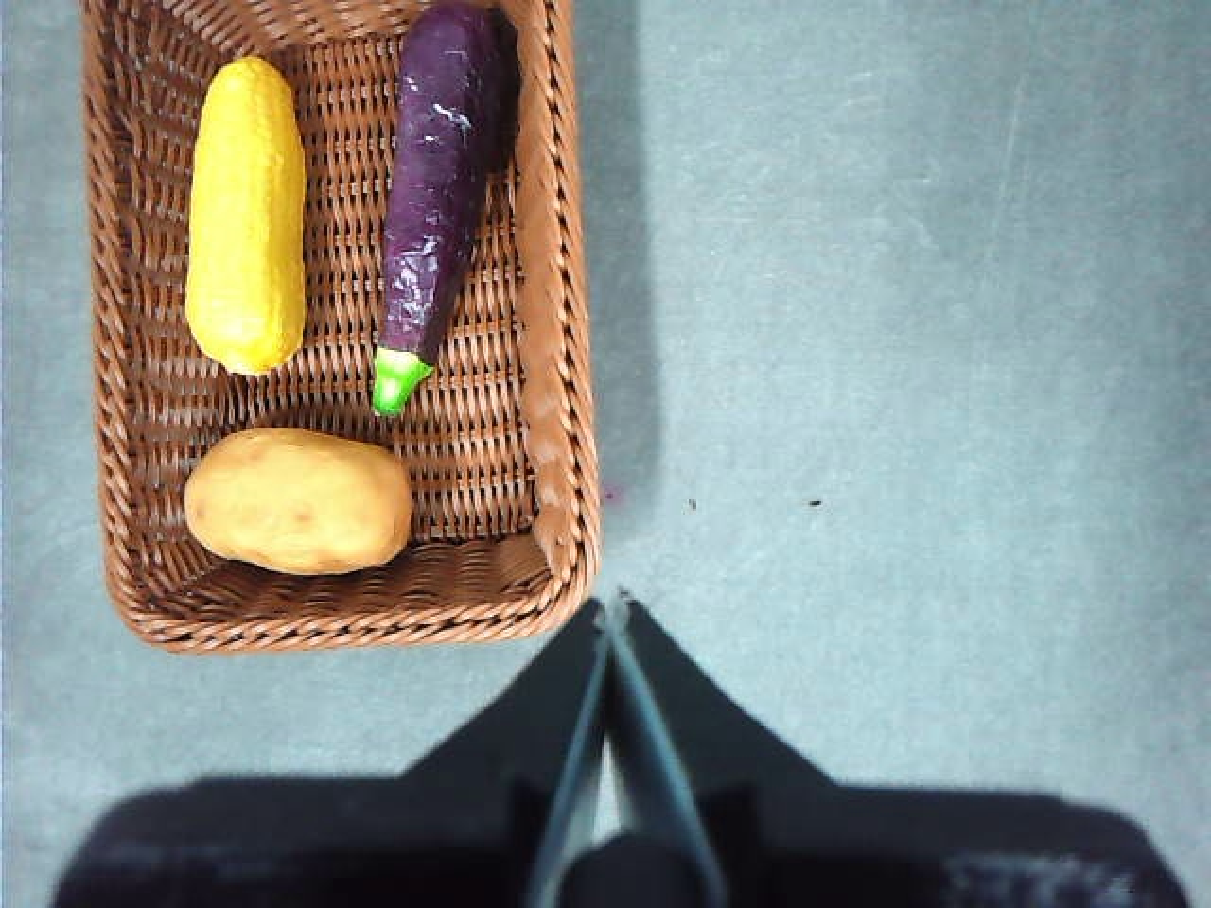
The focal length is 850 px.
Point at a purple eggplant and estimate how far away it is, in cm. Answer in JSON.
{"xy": [439, 180], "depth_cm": 33.9}
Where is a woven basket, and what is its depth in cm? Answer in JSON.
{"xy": [559, 305], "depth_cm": 30.6}
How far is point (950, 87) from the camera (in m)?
0.366
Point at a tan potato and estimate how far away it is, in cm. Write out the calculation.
Position in the image: (296, 500)
Endpoints: (184, 492), (414, 511)
Span in pixels = sqrt((414 - 184)^2 + (511 - 492)^2) = 231 px
Real span: about 8.6 cm
Distance = focal length * real span / span in pixels = 850 * 8.6 / 231 = 31.6 cm
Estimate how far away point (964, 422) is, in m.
0.362
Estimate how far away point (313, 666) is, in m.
0.385
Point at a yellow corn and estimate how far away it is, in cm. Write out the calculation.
Position in the image: (248, 212)
Endpoints: (245, 57), (245, 375)
Span in pixels = 375 - 57 = 318 px
Real span: about 13.2 cm
Distance = focal length * real span / span in pixels = 850 * 13.2 / 318 = 35.3 cm
